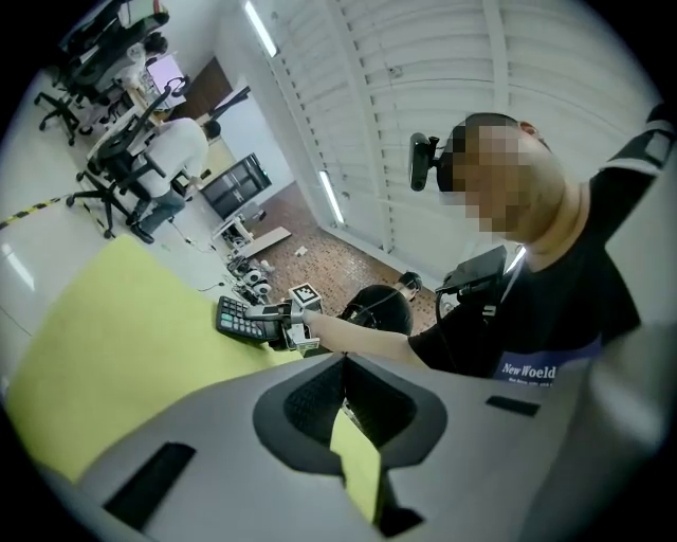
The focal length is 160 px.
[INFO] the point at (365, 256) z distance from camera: 362.9 centimetres
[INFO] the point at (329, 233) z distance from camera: 448.8 centimetres
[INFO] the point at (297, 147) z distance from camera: 291.1 centimetres
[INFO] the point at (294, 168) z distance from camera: 334.6 centimetres
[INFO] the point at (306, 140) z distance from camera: 263.3 centimetres
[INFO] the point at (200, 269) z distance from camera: 178.5 centimetres
